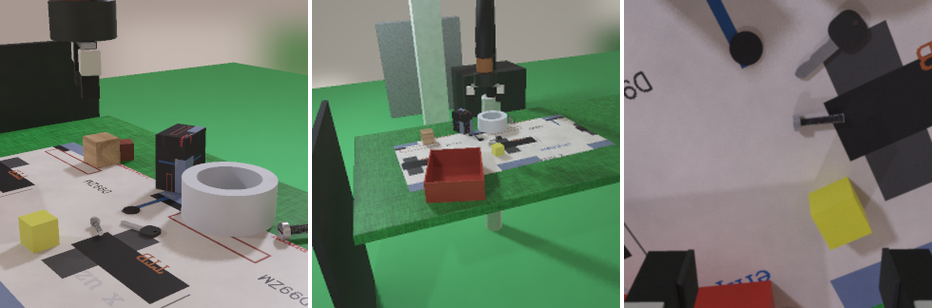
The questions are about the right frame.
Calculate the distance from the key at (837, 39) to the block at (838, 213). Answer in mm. Straight line: 109 mm.
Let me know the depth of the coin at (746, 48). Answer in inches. I'd say 11 in.
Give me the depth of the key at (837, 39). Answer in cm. Approximately 26 cm.
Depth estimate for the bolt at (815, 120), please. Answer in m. About 0.28 m from the camera.
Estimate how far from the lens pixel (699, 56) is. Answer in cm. Roughly 27 cm.
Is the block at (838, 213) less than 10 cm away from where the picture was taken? No
